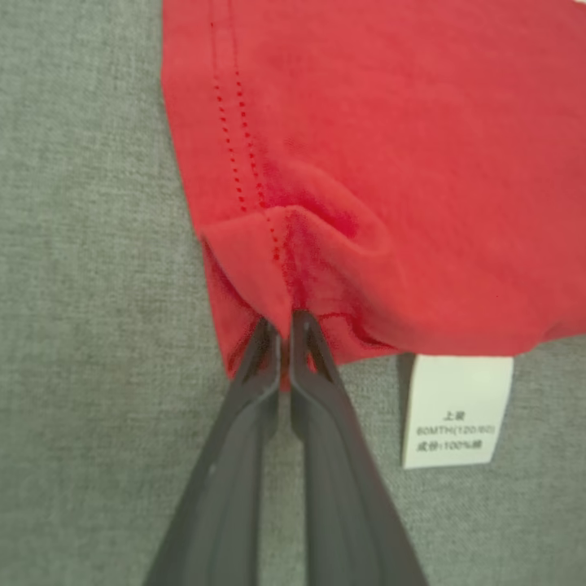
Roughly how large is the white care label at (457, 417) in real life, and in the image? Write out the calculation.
Actual span ≈ 2.7 cm
Endpoints: (456, 465), (459, 356)
Apparent span = √((459 - 456)² + (465 - 356)²) = 109 px
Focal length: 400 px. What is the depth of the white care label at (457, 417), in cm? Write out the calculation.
Distance = focal length · actual span / apparent span = 400 · 2.7 / 109 = 9.9 cm
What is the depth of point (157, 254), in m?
0.088
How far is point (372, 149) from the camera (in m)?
0.107
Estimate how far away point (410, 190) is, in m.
0.107
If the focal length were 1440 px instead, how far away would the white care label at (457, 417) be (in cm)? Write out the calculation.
Distance = focal length · actual span / apparent span = 1440 · 2.7 / 109 = 35.7 cm
